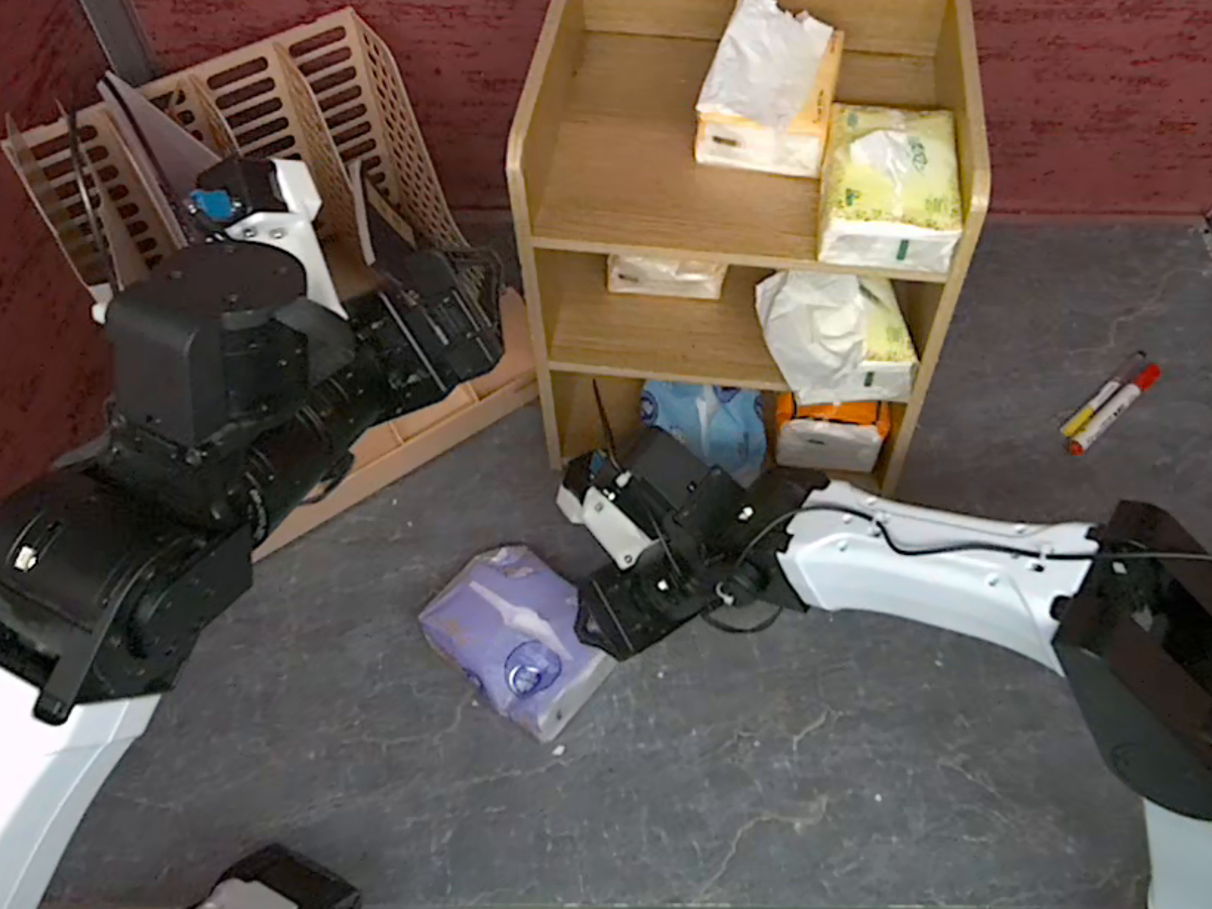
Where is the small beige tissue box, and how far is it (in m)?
(672, 277), 0.907 m
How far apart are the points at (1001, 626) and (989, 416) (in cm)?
55.2
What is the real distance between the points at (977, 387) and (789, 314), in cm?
33.5
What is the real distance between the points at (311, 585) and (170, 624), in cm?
58.4
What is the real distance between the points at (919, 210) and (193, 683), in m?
0.703
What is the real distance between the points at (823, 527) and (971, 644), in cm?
37.9
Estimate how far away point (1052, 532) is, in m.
0.541
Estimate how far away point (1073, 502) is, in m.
1.023
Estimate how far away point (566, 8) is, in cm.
82.0
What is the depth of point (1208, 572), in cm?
51.8
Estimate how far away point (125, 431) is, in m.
0.417
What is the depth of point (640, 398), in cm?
101.4
